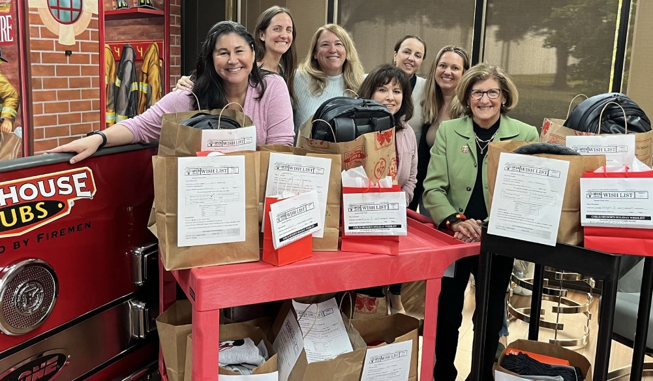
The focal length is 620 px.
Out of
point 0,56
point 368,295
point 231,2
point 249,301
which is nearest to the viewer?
point 249,301

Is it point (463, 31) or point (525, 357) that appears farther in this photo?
point (463, 31)

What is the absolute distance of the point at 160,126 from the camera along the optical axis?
2.06 metres

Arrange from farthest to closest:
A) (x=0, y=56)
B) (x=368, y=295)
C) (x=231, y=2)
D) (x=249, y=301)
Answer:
(x=231, y=2) → (x=0, y=56) → (x=368, y=295) → (x=249, y=301)

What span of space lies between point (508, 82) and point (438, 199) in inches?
19.4

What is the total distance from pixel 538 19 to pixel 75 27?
9.57 feet

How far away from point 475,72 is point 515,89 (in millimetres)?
156

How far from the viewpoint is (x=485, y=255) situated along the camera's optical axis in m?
1.86

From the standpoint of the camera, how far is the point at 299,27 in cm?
463

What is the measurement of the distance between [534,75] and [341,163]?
9.95 feet

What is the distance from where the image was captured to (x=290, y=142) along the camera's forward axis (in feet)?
7.16

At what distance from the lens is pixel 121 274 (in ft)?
6.38

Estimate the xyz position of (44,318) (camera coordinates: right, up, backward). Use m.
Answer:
(-0.78, -0.36, -1.69)

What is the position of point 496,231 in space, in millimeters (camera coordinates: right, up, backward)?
(483, -116, -1788)

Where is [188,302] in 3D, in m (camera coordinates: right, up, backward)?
(-0.44, -0.35, -1.94)

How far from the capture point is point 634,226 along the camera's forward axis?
163cm

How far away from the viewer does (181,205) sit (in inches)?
59.4

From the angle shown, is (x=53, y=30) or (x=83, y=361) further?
(x=53, y=30)

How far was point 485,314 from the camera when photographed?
1.91 metres

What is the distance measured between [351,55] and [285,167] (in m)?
1.43

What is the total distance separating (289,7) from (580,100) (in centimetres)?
215

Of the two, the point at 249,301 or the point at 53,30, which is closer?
the point at 249,301

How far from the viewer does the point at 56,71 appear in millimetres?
3052
